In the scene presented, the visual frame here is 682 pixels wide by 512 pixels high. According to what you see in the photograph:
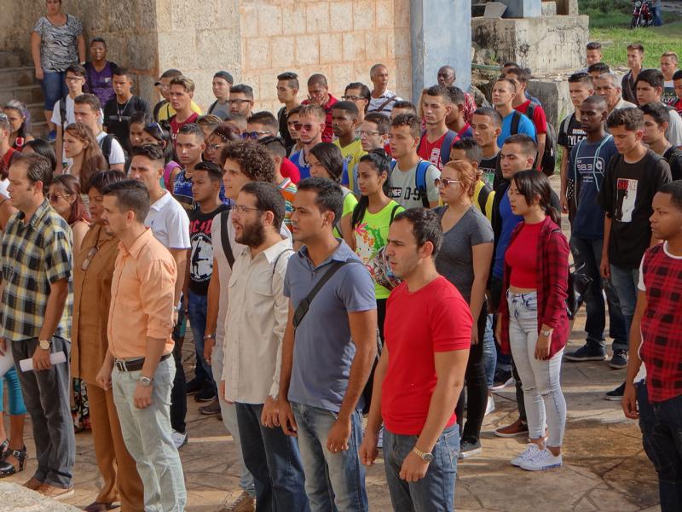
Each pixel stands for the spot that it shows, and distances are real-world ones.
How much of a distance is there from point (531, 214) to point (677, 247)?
1.34 meters

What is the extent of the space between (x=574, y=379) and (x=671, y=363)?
3.04 metres

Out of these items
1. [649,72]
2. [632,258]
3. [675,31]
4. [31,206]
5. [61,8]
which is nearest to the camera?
[31,206]

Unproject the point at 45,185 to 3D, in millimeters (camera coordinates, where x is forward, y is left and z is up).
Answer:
(6277, 1809, 431)

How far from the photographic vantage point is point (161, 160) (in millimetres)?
6699

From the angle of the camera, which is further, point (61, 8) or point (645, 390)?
point (61, 8)

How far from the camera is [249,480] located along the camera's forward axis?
574 centimetres

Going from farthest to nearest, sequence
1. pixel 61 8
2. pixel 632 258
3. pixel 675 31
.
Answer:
pixel 675 31, pixel 61 8, pixel 632 258

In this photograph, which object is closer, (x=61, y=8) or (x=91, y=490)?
(x=91, y=490)

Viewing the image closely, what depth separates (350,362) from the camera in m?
4.80

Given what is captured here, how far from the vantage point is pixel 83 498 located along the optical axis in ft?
20.3

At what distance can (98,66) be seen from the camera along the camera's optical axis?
1237 cm

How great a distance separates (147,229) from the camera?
544cm

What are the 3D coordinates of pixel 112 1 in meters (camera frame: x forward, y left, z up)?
(12.88, 2.87, 3.20)

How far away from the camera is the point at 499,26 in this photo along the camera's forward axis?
18859 millimetres

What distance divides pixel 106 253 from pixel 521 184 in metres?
2.42

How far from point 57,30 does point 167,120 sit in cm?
340

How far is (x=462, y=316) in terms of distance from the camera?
4227 millimetres

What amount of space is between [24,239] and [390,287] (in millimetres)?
2238

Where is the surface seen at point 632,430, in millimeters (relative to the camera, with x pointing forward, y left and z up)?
(6777, -1930, -1153)

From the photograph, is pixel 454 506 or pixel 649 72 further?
pixel 649 72

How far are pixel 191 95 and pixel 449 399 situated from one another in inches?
262

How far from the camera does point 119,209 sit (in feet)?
17.6
